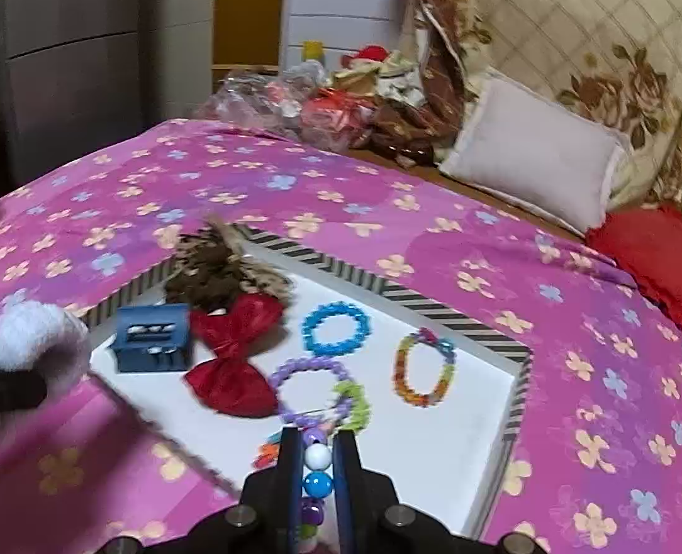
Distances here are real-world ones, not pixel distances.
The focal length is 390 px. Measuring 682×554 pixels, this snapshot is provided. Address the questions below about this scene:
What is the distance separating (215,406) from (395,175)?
22.94 inches

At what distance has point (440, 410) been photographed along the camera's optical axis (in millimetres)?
282

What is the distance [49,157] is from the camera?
3.403 feet

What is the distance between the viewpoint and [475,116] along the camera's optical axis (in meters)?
0.905

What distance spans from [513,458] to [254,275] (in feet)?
0.888

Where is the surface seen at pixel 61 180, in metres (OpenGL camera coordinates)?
(-0.549, 0.221, -0.613)

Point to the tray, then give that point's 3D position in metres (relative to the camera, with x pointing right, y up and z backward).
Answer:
(514, 407), at (0.135, -0.094, -0.261)

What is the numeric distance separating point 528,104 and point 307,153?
0.596 meters

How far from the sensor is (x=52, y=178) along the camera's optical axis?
0.628 m

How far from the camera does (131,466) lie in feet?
0.683

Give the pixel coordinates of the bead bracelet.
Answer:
[316, 480]

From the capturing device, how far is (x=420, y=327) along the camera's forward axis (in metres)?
0.353

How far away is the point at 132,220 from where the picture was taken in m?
0.479

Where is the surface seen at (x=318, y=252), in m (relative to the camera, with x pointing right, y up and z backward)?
(-0.022, 0.024, -0.380)

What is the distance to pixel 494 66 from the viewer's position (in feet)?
2.946

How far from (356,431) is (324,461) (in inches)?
6.19

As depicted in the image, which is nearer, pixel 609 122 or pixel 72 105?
pixel 609 122

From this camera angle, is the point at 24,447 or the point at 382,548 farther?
the point at 24,447

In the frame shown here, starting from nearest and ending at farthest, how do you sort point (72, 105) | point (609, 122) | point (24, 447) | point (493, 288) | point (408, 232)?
point (24, 447)
point (493, 288)
point (408, 232)
point (609, 122)
point (72, 105)
